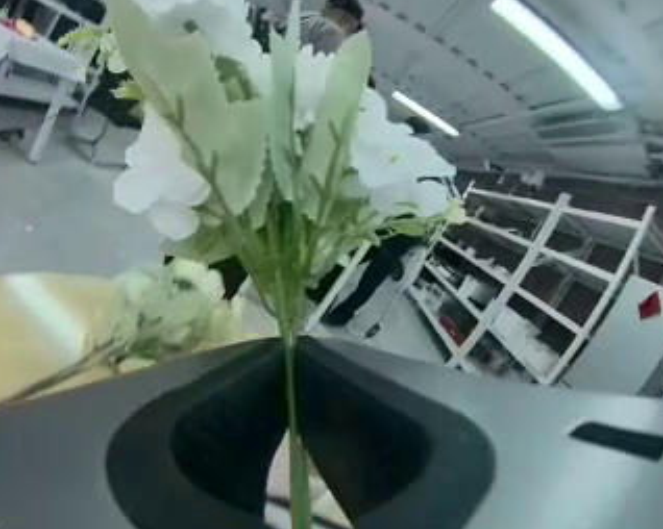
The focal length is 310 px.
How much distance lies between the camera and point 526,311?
3296mm

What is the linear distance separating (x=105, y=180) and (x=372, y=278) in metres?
2.206

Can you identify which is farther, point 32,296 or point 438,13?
point 438,13

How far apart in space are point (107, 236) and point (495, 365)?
375.3 centimetres

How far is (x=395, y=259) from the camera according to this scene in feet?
7.528

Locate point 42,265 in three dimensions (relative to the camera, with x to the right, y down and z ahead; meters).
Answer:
(-1.250, 0.073, 1.070)

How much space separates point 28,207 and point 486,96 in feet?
15.569

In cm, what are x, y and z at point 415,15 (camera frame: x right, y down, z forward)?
(99.7, -257.6, 267.1)

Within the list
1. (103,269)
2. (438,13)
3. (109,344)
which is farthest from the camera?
(438,13)

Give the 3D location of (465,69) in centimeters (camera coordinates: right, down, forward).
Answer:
(168.2, -221.8, 318.4)

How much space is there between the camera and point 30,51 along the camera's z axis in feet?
3.068

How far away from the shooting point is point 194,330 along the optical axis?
27.3 centimetres

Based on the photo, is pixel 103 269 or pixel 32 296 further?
pixel 103 269

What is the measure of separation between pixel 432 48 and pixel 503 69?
2.888 ft

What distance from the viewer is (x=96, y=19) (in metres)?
1.953

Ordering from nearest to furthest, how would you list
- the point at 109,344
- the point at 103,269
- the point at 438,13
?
the point at 109,344 → the point at 103,269 → the point at 438,13

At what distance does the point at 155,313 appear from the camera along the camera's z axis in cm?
25.9

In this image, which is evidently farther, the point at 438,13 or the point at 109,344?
the point at 438,13

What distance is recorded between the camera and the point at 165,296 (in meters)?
0.269

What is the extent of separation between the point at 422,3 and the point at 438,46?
27.34 inches

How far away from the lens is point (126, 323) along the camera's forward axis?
0.246 m

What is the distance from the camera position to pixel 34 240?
111.7cm

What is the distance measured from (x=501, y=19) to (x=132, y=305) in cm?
324.6
